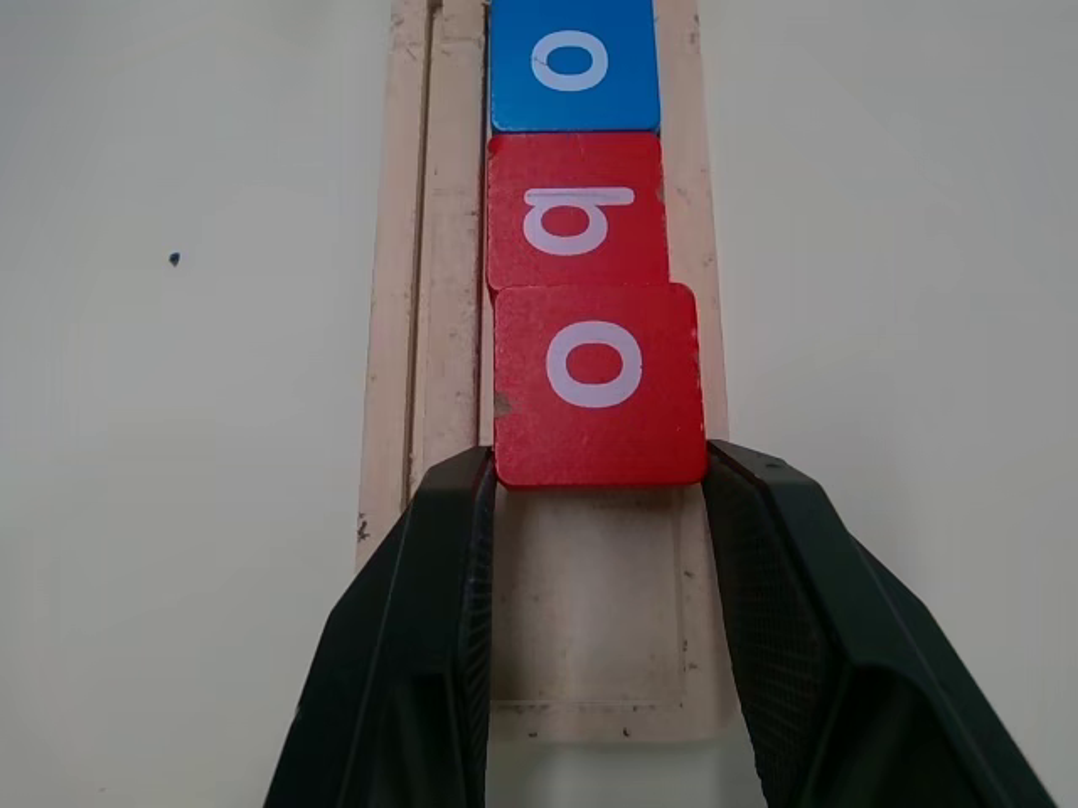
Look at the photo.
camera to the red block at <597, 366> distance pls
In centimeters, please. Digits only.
9.3
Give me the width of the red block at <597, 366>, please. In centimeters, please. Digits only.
2.8
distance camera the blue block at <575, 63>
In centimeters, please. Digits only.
11.5
